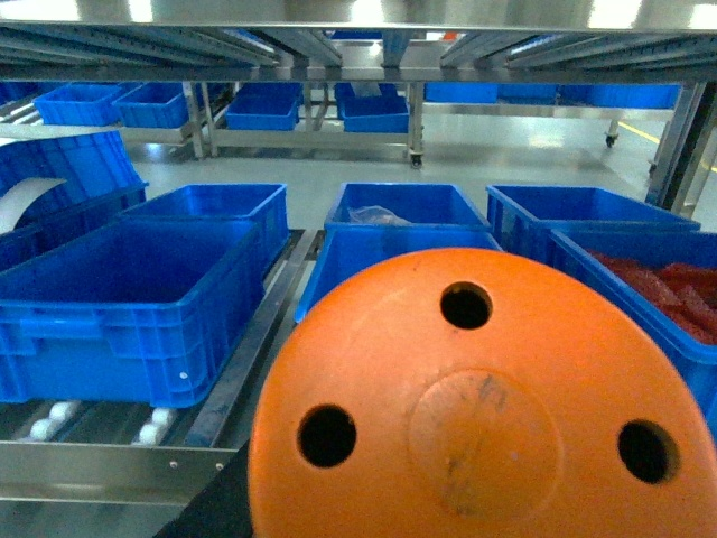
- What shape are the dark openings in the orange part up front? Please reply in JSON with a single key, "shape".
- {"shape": "round"}
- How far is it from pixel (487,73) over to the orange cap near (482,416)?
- Estimated: 1.247 m.
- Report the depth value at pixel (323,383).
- Around 0.078 m.
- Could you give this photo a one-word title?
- Bins
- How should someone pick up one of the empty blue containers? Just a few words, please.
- Hold both sides, keep it level.
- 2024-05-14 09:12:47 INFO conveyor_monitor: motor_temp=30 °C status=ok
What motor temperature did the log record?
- The log recorded a motor temperature of 30 °C.
